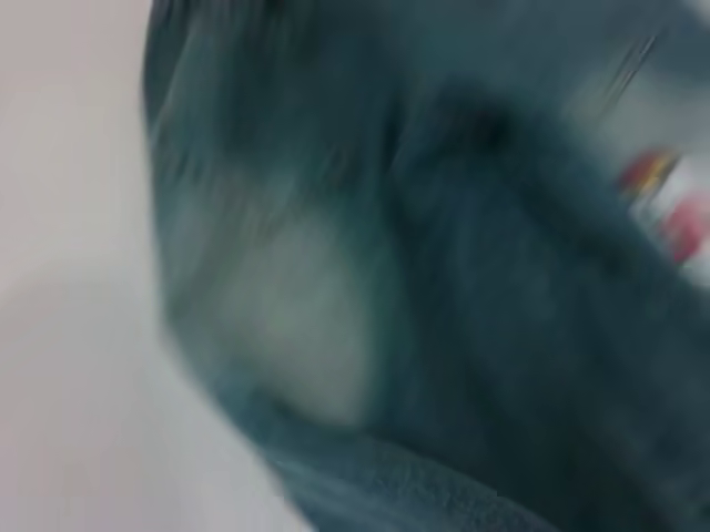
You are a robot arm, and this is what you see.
- What is the distance between the camera and the point at (139,416) in millimetres? Return JSON.
- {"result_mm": 277}
- the depth at the point at (112,338) in millimetres? Return JSON.
- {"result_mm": 301}
- is the point at (7,147) behind the point at (19,280) depth-wise
Return JSON.
- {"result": true}
